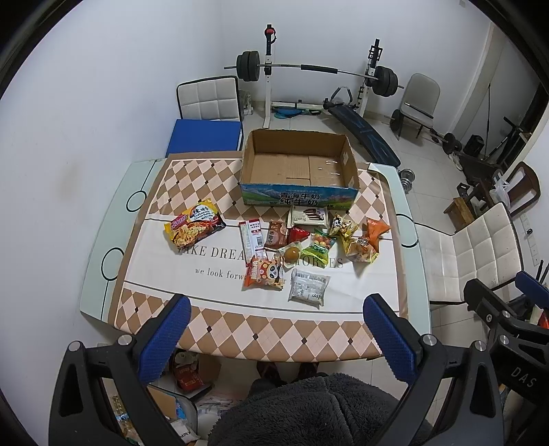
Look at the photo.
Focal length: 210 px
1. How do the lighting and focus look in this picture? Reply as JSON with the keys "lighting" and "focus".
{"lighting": "bright", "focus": "mostly sharp"}
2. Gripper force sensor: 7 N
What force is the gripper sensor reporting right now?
7 N
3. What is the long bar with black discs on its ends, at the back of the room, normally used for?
Weightlifting
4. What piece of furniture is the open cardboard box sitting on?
The table
5. i need the depth for the empty cardboard box located at [299, 161]
Give it in cm.
About 74.8 cm from the camera.
